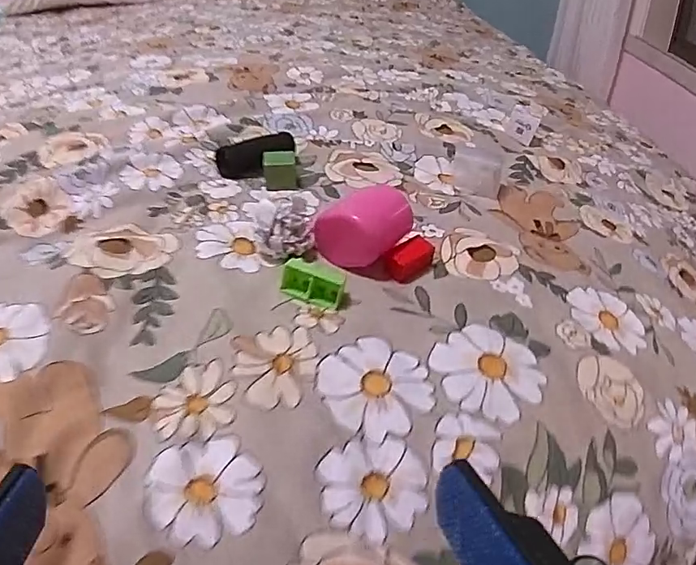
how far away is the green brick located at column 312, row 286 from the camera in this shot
34.8 cm

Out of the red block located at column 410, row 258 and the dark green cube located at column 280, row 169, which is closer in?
the red block

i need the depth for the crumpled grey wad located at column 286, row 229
37.5 cm

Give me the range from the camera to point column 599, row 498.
26.5 cm

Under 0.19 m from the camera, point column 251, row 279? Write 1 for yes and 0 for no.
0

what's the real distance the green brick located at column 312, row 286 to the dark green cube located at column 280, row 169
16.4 cm

